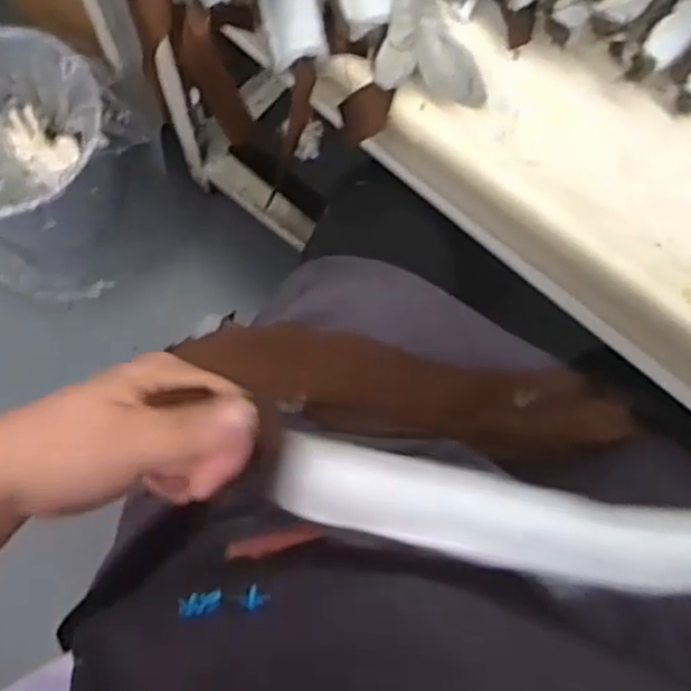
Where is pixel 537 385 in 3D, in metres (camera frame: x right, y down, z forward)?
(0.165, 0.031, 0.685)

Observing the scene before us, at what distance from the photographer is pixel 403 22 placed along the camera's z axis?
0.457 m

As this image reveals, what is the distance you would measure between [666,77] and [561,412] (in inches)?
12.00

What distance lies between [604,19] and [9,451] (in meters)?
0.393

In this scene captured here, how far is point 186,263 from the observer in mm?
1282

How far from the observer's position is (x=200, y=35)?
1.401 feet

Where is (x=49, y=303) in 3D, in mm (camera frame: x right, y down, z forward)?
(-480, -71, 1252)

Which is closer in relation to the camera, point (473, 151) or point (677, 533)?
point (677, 533)

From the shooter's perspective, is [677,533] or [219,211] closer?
[677,533]

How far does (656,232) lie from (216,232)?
895 mm

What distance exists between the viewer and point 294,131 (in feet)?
1.620

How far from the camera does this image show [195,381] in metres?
0.329

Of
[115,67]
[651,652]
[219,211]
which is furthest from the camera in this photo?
[219,211]

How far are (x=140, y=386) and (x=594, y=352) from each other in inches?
17.26

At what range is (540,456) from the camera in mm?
696

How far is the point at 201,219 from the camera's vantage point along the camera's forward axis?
125.5cm

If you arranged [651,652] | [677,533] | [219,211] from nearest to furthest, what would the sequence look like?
1. [677,533]
2. [651,652]
3. [219,211]

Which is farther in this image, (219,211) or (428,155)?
(219,211)

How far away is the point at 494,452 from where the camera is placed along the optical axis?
0.714 metres

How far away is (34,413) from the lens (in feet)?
1.062

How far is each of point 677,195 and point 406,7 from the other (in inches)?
8.25

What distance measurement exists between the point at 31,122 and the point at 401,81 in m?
0.844

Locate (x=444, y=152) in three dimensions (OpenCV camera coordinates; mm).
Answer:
(65, -127, 497)
